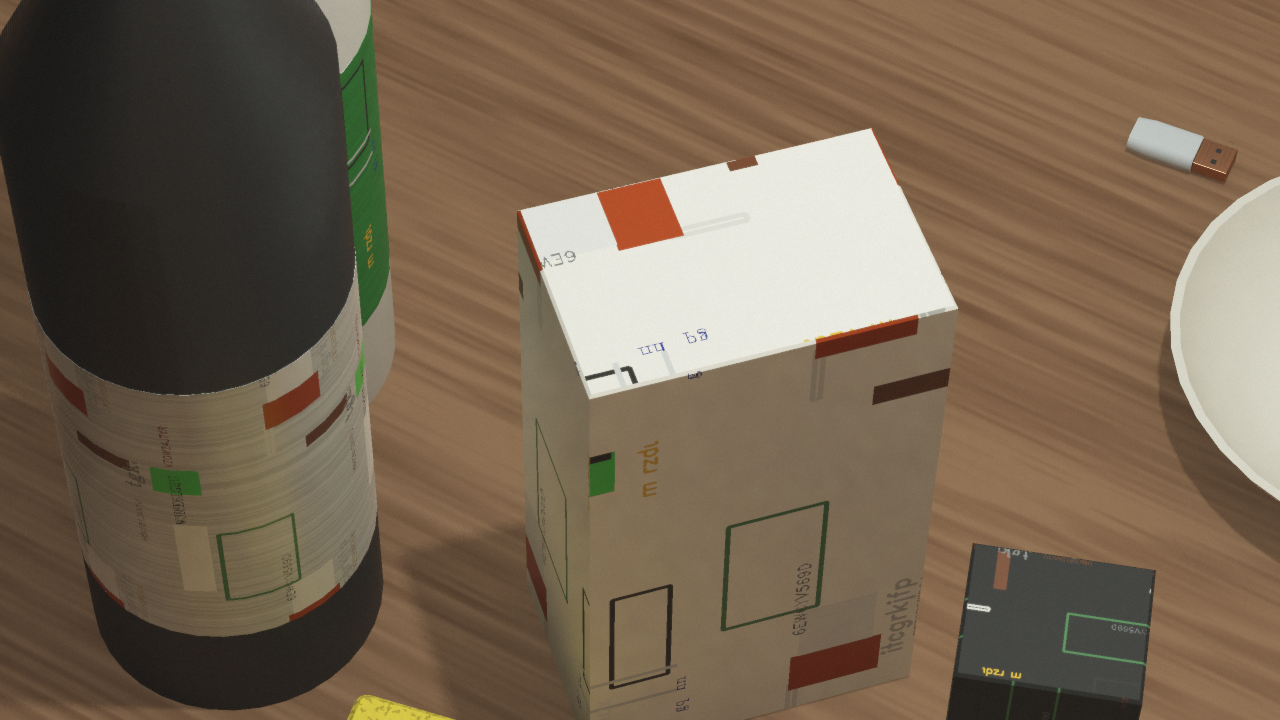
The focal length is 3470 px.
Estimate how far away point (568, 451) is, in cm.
92.9
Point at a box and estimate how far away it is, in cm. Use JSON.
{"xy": [731, 432], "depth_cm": 91.1}
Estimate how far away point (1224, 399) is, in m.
1.086
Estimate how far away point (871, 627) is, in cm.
101.1
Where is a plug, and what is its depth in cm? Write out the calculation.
Pixel: (1181, 149)
Opposite edges: (1131, 132), (1231, 166)
Span in the image = √((1231 − 1131)² + (166 − 132)²) = 106 px
Actual span ≈ 3.5 cm
Depth = focal length × actual span ÷ span in the image = 3470 × 3.5 ÷ 106 = 114.6 cm
